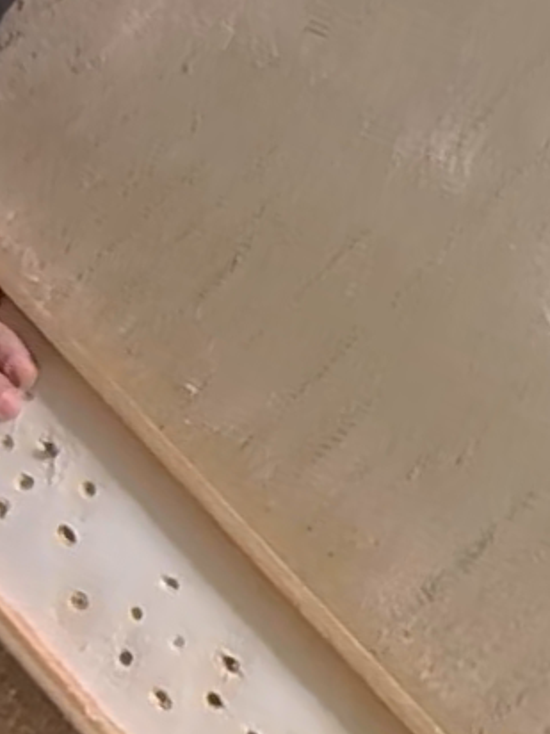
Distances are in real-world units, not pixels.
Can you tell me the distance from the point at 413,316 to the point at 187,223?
0.123 m

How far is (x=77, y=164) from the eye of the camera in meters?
0.512

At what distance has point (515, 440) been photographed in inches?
19.97

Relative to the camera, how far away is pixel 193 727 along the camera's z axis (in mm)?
470

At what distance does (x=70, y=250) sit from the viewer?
0.513 meters

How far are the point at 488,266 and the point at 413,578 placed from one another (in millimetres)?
157

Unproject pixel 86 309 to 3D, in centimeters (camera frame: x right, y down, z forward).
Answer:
(-9.5, -2.9, 51.1)

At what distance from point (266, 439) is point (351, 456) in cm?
4.2

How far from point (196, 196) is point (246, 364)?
0.089 m

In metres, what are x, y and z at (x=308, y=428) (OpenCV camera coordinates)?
(0.016, 0.029, 0.508)

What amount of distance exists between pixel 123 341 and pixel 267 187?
0.107 metres

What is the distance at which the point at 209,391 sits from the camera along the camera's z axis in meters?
0.507

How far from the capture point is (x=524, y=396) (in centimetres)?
51.0

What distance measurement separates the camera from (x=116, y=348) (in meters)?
0.509

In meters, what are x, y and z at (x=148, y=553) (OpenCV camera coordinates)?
(-0.058, 0.085, 0.478)

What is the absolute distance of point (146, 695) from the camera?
47.1 centimetres

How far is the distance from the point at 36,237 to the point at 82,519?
143 millimetres

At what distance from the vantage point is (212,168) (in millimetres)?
520
